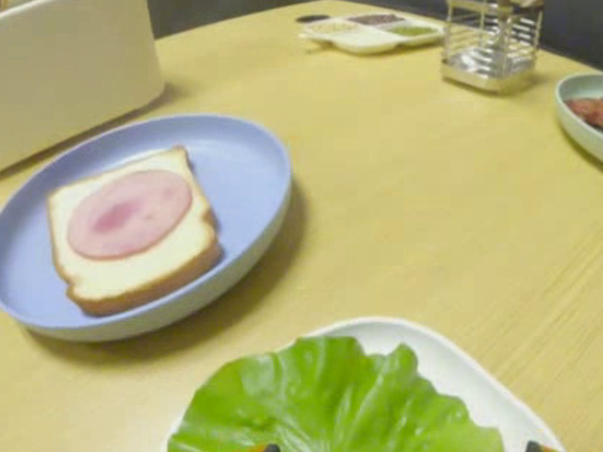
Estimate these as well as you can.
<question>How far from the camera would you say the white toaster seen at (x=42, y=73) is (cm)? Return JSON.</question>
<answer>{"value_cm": 35.6}</answer>
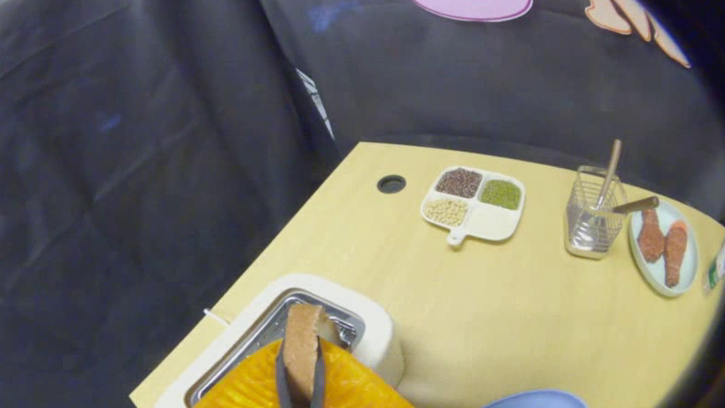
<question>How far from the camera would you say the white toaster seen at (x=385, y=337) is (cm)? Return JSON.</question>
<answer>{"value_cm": 16.3}</answer>
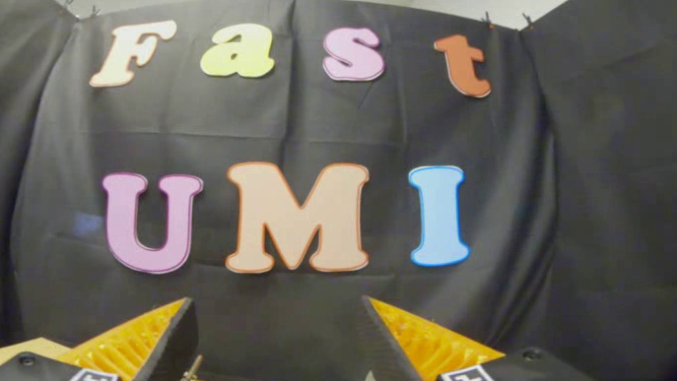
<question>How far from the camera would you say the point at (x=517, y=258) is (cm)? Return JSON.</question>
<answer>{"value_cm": 81.7}</answer>
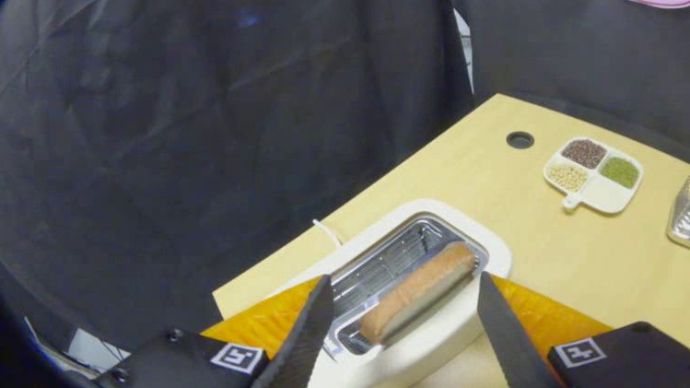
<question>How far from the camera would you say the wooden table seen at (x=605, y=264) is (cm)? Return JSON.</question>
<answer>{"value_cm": 26.7}</answer>
